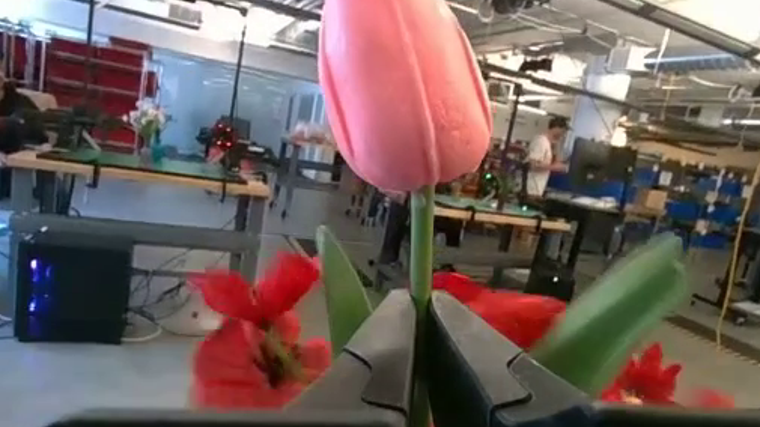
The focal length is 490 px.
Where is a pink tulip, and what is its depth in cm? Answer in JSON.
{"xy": [405, 90], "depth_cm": 8.8}
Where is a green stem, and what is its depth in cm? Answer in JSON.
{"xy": [422, 199], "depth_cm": 9.5}
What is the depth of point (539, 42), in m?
5.25
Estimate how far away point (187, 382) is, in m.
2.33
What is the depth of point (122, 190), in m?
3.18
